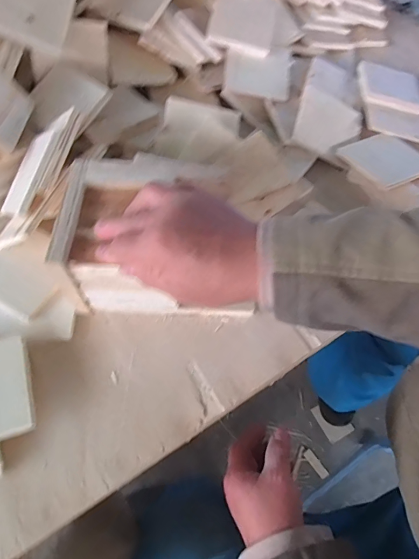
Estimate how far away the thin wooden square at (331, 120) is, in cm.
56.2
